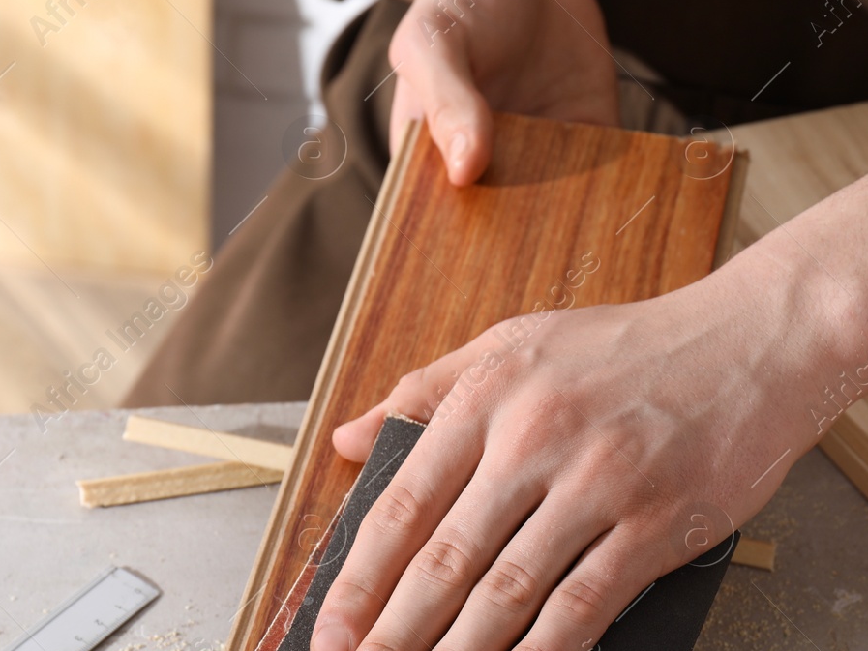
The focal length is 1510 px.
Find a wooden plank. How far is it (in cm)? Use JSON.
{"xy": [172, 483], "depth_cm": 59.7}
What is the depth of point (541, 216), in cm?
59.2
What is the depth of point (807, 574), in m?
0.587
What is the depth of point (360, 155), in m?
0.757
